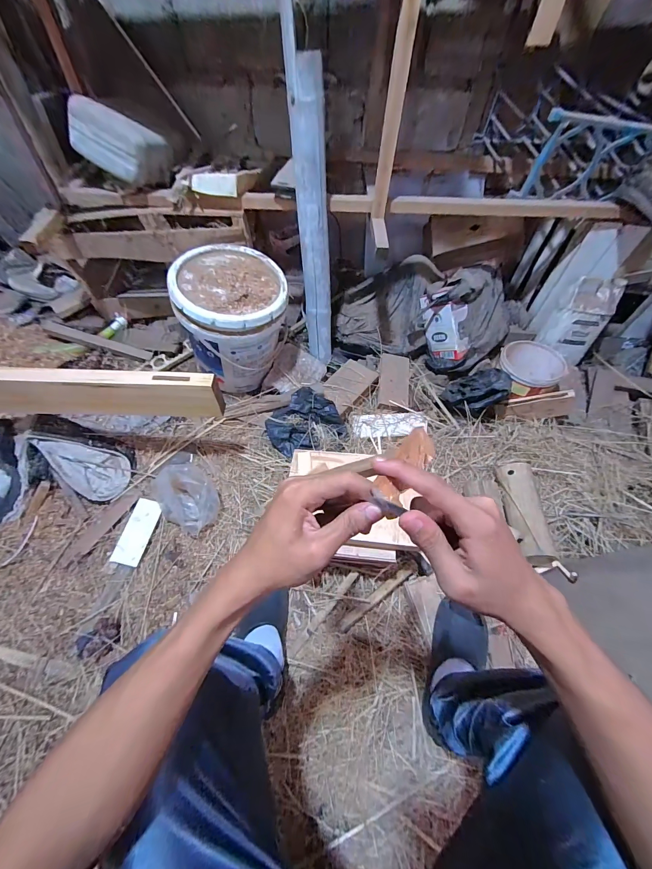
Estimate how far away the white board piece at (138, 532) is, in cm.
82.6
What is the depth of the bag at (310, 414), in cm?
99.1
